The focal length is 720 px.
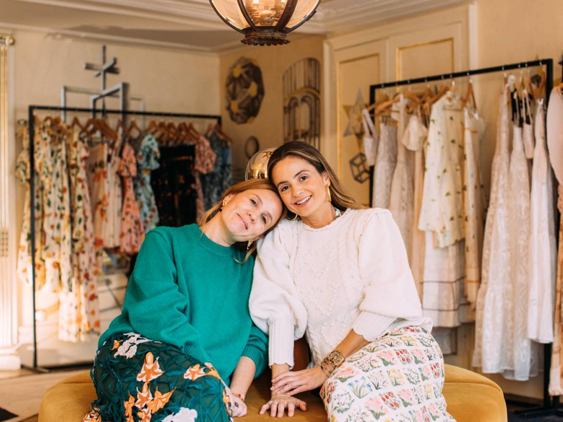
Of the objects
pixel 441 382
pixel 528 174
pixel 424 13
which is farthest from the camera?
pixel 424 13

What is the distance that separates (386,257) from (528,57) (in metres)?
2.36

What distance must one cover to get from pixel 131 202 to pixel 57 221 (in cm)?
55

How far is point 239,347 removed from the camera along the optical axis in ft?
7.72

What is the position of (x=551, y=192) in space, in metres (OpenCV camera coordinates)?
(1.44, -0.10, 3.84)

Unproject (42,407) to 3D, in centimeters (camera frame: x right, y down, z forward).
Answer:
(-78, 64, 235)

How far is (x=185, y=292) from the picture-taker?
226 centimetres

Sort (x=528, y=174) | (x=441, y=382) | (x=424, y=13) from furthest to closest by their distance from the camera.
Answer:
(x=424, y=13) → (x=528, y=174) → (x=441, y=382)

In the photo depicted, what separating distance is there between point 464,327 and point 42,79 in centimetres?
362

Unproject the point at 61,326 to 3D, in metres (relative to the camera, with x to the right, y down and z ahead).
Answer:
(-1.65, 0.87, 5.44)

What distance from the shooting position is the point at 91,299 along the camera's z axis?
5413 millimetres

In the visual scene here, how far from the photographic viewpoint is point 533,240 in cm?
377

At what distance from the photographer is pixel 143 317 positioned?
2.17 m

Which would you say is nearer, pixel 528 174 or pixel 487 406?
pixel 487 406

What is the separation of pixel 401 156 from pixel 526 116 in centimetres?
83

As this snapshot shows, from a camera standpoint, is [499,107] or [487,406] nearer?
[487,406]

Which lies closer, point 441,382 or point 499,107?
point 441,382

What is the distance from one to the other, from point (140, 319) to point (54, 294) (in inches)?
144

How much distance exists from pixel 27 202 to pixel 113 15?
5.00 feet

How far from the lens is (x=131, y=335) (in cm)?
219

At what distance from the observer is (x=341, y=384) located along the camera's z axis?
6.55 ft

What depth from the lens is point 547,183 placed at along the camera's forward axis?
378cm

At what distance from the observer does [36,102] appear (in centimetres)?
556
